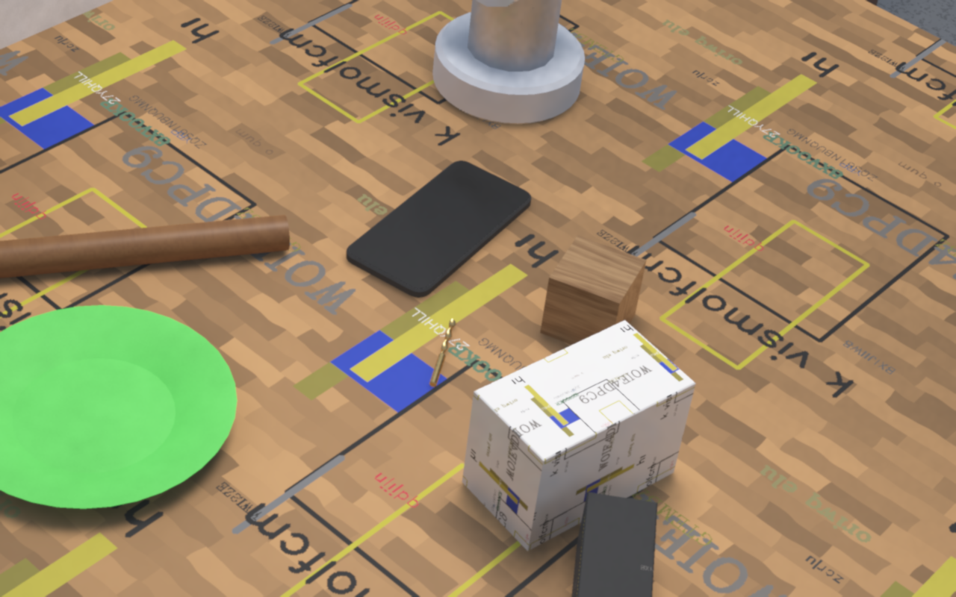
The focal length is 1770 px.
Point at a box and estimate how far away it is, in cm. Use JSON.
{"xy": [575, 431], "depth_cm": 102.7}
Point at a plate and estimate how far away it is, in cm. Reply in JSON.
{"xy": [107, 406], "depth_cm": 111.2}
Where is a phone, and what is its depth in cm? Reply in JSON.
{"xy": [438, 228], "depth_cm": 126.6}
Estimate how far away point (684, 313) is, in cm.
123.6
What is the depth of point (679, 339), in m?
1.215
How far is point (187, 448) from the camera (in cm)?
108.1
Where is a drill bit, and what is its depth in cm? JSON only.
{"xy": [442, 355], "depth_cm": 117.4}
